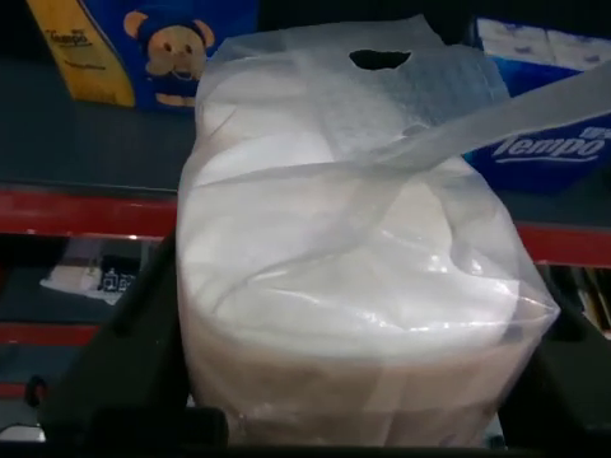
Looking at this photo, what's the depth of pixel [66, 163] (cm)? 34.6 cm
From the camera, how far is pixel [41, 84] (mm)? 383 mm
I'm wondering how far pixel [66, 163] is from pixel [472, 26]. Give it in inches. 13.0 in
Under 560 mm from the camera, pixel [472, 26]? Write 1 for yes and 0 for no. 1
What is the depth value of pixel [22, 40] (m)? 0.401 m
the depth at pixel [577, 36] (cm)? 29.5 cm
